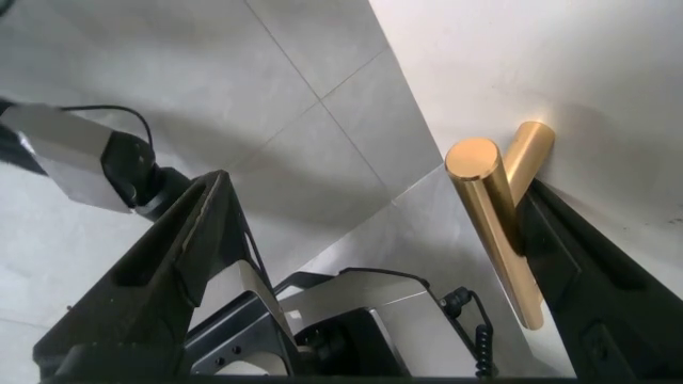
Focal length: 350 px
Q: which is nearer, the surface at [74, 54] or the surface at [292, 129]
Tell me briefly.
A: The surface at [74, 54] is closer.
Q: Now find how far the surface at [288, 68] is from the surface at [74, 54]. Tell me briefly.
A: Estimated: 30.9 cm.
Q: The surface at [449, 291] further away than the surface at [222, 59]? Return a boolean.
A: true
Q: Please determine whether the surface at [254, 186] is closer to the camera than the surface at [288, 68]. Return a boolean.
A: false
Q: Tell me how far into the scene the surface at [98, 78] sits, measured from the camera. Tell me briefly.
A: The depth is 52.5 cm.
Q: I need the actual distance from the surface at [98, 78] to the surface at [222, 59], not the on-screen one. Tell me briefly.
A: 18.5 cm
